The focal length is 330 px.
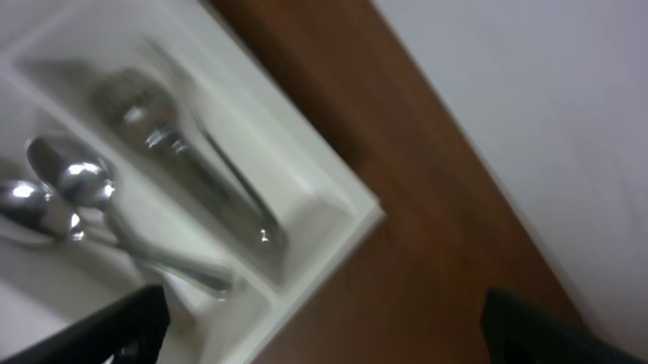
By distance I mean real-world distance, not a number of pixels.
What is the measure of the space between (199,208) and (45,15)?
18.0 centimetres

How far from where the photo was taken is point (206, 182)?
0.281 metres

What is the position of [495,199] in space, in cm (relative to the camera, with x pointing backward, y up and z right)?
(-42.1, -2.4, 22.5)

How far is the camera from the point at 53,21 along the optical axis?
0.733 ft

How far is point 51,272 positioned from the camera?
0.772 feet

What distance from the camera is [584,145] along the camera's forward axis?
0.296 m

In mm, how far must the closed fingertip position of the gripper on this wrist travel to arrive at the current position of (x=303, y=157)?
191

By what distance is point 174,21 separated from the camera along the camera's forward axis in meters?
0.243

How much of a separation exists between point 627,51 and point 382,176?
21.2 centimetres

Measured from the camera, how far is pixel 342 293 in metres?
0.347

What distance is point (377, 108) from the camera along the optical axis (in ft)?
1.142

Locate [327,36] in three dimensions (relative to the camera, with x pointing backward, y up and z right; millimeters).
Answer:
(-322, 142, 6)

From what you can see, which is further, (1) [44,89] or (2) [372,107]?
(2) [372,107]

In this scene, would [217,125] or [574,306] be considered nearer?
[217,125]

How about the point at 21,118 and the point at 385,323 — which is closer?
the point at 21,118

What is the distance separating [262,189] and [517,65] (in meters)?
0.250

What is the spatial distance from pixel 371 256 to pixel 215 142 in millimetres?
200

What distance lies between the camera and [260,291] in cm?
26.9

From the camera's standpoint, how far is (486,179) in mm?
413

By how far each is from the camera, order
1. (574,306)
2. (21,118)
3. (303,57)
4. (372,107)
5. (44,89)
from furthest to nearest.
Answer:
(574,306), (372,107), (303,57), (21,118), (44,89)

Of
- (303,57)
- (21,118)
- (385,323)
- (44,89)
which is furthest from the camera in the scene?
(385,323)

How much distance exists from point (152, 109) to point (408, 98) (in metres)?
0.255

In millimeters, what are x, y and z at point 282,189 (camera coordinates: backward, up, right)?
(-311, -8, -36)

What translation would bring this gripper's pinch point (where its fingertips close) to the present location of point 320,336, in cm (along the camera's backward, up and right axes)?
(-24.6, -12.7, 0.0)

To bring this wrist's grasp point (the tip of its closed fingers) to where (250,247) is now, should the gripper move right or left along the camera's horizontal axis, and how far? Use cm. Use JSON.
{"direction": "left", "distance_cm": 6.3}

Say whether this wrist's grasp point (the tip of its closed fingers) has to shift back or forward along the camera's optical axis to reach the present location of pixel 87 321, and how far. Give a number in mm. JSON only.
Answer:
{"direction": "back", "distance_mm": 24}

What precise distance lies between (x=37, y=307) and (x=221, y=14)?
25.7 cm
